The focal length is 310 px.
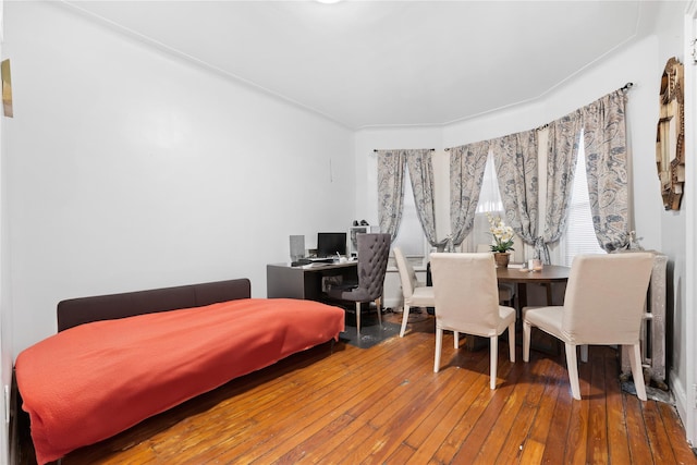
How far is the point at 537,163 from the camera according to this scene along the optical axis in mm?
3914

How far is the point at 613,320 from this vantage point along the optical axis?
6.59 ft

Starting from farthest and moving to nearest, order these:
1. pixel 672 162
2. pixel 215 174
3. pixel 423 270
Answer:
1. pixel 423 270
2. pixel 215 174
3. pixel 672 162

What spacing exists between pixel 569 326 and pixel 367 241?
1966 millimetres

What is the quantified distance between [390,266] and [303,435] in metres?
3.14

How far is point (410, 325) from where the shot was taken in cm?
383

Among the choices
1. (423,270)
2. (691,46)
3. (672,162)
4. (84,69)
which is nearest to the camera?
(691,46)

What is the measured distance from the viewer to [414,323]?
3.88 m

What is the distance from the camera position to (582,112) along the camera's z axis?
335cm

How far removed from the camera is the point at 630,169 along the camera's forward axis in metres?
2.93

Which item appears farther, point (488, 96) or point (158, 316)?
point (488, 96)

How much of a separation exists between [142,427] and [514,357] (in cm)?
279

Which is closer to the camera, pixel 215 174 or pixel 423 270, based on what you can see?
pixel 215 174

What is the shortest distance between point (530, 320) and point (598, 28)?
2539 millimetres

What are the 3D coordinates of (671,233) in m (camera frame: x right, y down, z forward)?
(2.32, 0.01, 2.20)

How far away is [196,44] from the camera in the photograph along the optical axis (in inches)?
111

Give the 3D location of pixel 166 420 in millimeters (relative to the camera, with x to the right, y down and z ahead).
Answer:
(-1121, 1158, 1885)

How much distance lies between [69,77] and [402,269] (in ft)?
11.0

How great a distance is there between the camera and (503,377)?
2.37 metres

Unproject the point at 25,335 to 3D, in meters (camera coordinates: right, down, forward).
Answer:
(-2.29, 0.73, 2.17)

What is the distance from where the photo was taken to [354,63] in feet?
10.4

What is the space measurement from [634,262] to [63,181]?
13.2 feet
